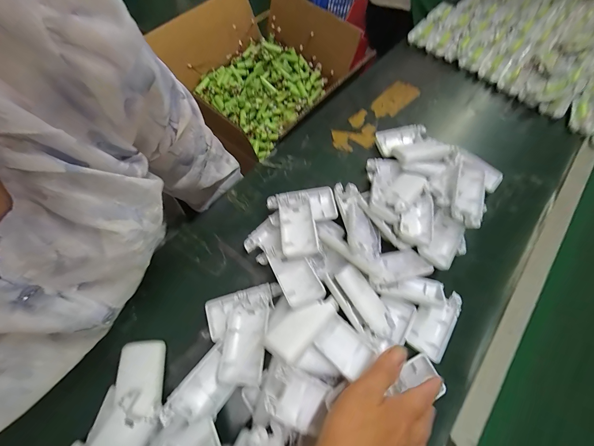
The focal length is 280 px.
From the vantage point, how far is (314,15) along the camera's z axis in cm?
66.1

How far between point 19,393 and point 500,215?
588 mm

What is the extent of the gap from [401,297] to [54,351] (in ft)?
1.157

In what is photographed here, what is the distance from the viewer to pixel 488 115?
576 mm

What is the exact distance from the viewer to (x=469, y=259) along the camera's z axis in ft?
1.342

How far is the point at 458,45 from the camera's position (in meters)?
0.596

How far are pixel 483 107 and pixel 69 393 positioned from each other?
0.805 meters

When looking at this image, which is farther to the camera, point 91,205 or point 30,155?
point 91,205

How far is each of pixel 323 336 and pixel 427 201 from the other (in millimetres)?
238

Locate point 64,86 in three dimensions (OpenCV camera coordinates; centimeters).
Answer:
(-13.7, -8.0, 16.2)

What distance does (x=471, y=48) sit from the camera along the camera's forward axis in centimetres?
59.5

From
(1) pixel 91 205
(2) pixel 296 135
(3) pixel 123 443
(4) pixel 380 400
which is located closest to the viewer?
(1) pixel 91 205

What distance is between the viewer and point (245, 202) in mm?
423

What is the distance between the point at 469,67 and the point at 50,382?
81.6cm

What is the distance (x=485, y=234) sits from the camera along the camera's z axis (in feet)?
1.392

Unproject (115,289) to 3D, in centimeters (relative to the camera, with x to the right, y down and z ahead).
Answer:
(-16.6, 6.1, 25.1)

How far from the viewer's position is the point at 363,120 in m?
0.510

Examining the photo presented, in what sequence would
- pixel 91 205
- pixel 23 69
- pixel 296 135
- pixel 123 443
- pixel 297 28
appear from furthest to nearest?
pixel 297 28 → pixel 296 135 → pixel 123 443 → pixel 91 205 → pixel 23 69

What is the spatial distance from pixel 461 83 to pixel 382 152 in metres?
0.281

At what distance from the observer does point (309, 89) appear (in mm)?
707

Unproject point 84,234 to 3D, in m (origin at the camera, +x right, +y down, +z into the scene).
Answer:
(-0.159, 0.008, 0.206)

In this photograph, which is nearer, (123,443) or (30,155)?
(30,155)

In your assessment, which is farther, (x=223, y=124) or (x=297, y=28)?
(x=297, y=28)
